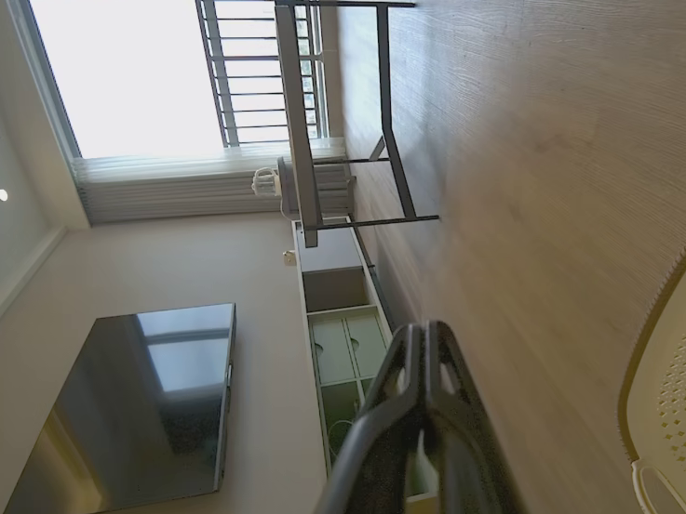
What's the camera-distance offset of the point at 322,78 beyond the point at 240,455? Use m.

The point at 322,78 is farther by 1.61 meters.

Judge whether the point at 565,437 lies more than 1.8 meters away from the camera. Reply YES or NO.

NO

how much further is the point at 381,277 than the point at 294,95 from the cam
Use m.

Close to 1.45 meters.

